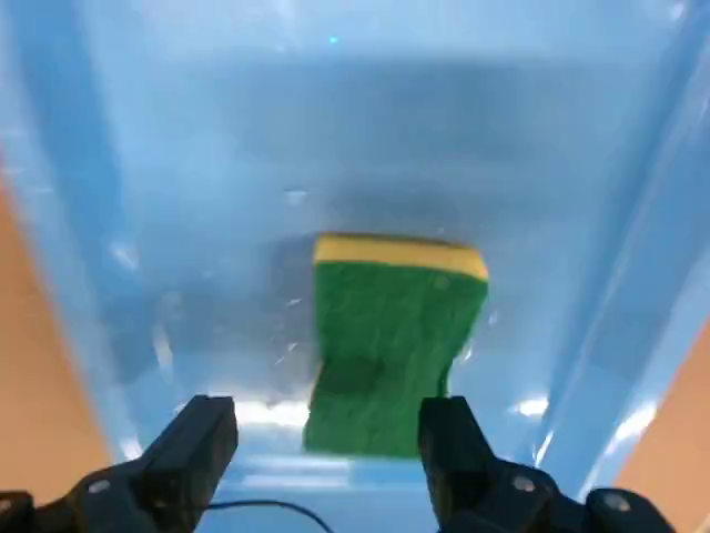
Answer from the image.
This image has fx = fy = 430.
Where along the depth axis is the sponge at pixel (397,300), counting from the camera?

17.5cm.

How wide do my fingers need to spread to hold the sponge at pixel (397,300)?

roughly 6.2cm

